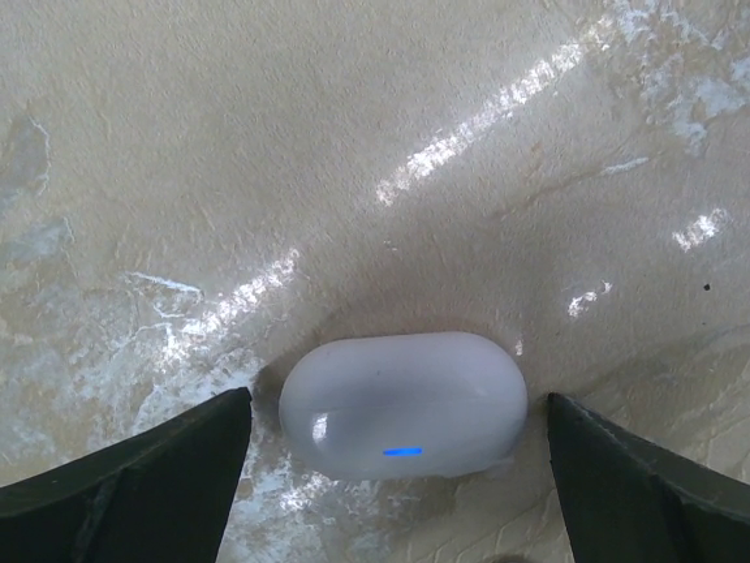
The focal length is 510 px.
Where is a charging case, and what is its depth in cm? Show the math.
Pixel: (406, 404)
Edges: (279, 411), (526, 401)
Span in the image = √((526 - 279)² + (411 - 401)²) = 247 px
Real span ≈ 6.7 cm
Distance from the camera = focal length × real span / span in the image = 510 × 6.7 / 247 = 13.8 cm
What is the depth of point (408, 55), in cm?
13.5
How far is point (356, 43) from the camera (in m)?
0.135
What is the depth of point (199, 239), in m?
0.147
